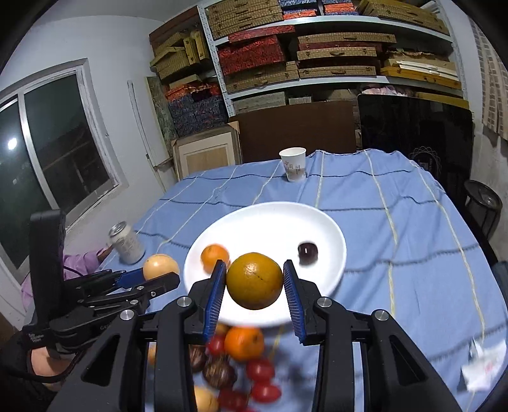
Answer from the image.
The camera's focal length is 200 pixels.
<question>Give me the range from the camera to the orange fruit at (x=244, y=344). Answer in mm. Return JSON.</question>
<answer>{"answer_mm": 177}</answer>
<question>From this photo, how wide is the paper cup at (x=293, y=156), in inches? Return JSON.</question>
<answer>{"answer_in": 2.3}</answer>
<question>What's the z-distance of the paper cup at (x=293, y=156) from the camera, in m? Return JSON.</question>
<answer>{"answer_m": 0.479}</answer>
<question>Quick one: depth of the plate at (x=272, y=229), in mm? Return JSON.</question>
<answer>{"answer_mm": 368}</answer>
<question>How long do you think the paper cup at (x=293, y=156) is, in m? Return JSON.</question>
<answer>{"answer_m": 0.093}</answer>
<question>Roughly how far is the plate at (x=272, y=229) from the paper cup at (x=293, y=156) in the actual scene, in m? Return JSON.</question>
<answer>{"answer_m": 0.220}</answer>
